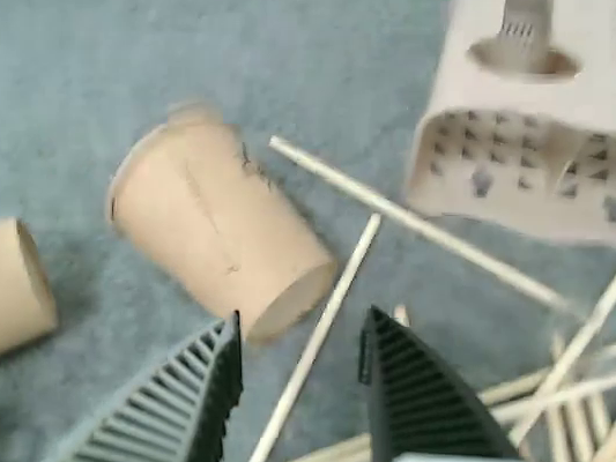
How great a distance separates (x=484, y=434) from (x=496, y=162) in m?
0.206

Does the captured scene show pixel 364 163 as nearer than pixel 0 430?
No

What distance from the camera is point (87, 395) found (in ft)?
0.719

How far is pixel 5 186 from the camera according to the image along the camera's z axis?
11.47 inches

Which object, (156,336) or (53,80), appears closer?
(156,336)

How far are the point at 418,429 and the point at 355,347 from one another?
0.141 metres

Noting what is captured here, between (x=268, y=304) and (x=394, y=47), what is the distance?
223 mm

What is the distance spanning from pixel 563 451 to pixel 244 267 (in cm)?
14.0

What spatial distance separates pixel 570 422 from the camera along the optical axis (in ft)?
0.671

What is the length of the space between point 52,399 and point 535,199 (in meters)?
0.240

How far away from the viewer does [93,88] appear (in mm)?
339

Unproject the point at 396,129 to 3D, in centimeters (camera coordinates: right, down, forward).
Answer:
(5.2, -5.9, 30.9)

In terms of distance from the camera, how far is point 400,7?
368 mm

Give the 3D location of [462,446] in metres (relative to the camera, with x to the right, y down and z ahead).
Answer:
(0.025, 0.034, 0.083)

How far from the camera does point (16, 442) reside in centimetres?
21.5

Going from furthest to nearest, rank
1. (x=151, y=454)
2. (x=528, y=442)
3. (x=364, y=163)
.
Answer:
(x=364, y=163)
(x=528, y=442)
(x=151, y=454)

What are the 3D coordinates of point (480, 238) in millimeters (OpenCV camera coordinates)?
(82, 4, 251)

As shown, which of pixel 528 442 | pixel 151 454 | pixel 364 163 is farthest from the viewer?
pixel 364 163

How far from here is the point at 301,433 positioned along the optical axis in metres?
0.210

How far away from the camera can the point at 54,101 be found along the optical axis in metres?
0.334

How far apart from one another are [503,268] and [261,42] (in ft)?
0.731

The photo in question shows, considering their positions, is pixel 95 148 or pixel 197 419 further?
pixel 95 148

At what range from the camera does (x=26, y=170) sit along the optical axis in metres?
0.298
